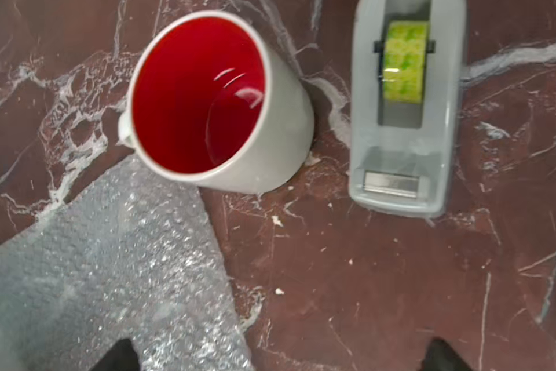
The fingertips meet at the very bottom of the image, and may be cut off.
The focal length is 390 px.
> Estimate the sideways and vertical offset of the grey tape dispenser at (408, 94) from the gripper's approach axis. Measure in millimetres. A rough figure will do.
right: 62 mm / up: 20 mm
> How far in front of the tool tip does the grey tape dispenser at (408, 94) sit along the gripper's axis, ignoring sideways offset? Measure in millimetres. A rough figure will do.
116 mm
